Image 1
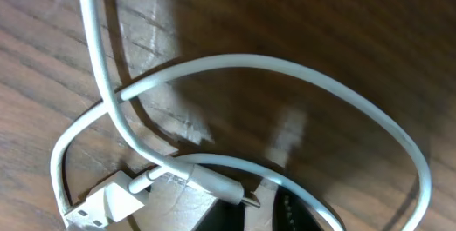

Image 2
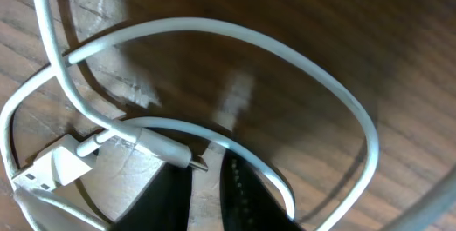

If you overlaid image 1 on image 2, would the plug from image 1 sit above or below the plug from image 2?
below
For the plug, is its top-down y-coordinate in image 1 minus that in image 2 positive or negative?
positive
